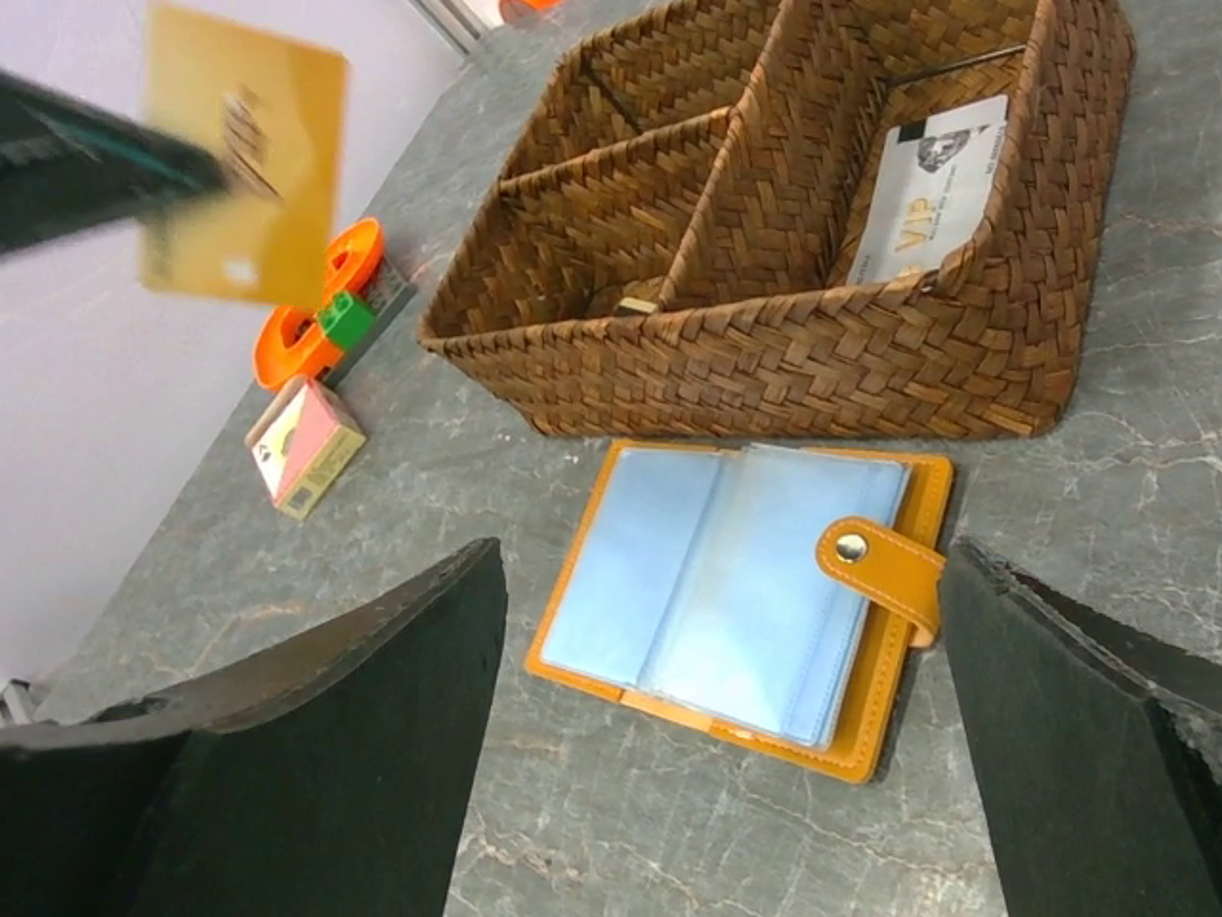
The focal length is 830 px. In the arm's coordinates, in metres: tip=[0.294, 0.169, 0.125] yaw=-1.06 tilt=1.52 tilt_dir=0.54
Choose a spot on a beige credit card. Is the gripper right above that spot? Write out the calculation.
Beige credit card: pixel (243, 86)
Spot straight below the gripper: (948, 727)
Error right in the picture ≈ -0.130 m
Error up in the picture ≈ 0.169 m
Picture right, in the arm's axes = (cos(yaw), sin(yaw)) = (cos(-1.06), sin(-1.06)) = (0.489, -0.872)
Picture up, in the arm's axes = (-sin(yaw), cos(yaw)) = (0.872, 0.489)
Move = error right × picture right + error up × picture up = -0.130 × (0.489, -0.872) + 0.169 × (0.872, 0.489) = (0.084, 0.196) m
Goal = tip + move = (0.294, 0.169) + (0.084, 0.196) = (0.378, 0.365) m
Distance to move = √(0.084² + 0.196²) = 0.213 m
Lined up (within 0.02 m)? 0.213 ≥ 0.02, so no
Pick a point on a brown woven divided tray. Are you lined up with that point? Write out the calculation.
Brown woven divided tray: pixel (703, 90)
Spot straight below the gripper: (948, 727)
Error right in the picture ≈ -0.063 m
Error up in the picture ≈ 0.327 m
Picture right, in the arm's axes = (cos(yaw), sin(yaw)) = (cos(-1.06), sin(-1.06)) = (0.489, -0.872)
Picture up, in the arm's axes = (-sin(yaw), cos(yaw)) = (0.872, 0.489)
Move = error right × picture right + error up × picture up = -0.063 × (0.489, -0.872) + 0.327 × (0.872, 0.489) = (0.254, 0.215) m
Goal = tip + move = (0.294, 0.169) + (0.254, 0.215) = (0.548, 0.384) m
Distance to move = √(0.254² + 0.215²) = 0.333 m
Lined up (within 0.02 m)? 0.333 ≥ 0.02, so no
